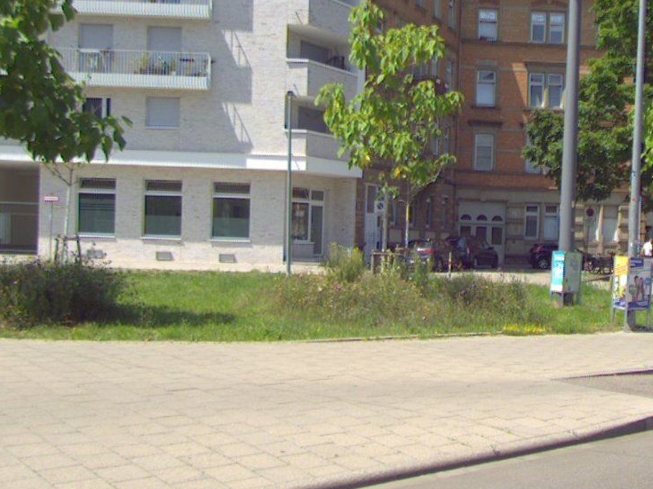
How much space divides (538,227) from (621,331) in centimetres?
3744

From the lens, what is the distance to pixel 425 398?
8067 millimetres

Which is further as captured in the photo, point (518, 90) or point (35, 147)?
point (518, 90)

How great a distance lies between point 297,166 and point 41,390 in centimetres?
2857

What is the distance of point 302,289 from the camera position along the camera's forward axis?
15059mm

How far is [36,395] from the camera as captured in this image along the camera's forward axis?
24.8 ft

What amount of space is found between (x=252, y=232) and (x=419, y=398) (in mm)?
28865

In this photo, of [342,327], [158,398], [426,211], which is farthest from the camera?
[426,211]

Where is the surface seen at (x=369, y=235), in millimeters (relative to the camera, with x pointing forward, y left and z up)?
(41225, -2046, 406)

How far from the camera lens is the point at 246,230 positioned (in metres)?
37.0

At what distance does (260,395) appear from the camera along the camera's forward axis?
782 centimetres

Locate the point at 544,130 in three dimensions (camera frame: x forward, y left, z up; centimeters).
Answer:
(3744, -937, 471)

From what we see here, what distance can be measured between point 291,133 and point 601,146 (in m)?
12.2

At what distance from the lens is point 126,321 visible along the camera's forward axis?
12966 millimetres

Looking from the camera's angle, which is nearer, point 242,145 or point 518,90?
point 242,145

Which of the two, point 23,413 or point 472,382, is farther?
point 472,382

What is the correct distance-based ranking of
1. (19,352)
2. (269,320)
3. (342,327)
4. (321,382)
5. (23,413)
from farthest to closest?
(269,320), (342,327), (19,352), (321,382), (23,413)

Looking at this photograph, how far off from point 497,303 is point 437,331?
8.49ft

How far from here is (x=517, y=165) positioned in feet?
167

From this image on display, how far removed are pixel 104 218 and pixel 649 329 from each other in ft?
87.4

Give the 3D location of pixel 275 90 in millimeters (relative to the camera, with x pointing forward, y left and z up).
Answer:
(36044, 2007, 6002)

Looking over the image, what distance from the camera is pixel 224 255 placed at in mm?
36712

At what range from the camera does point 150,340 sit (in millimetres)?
10872
